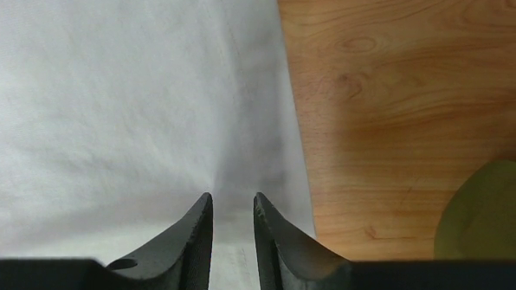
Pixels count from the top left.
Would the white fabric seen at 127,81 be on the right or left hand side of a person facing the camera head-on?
Right.
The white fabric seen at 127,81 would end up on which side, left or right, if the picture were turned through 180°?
Right.
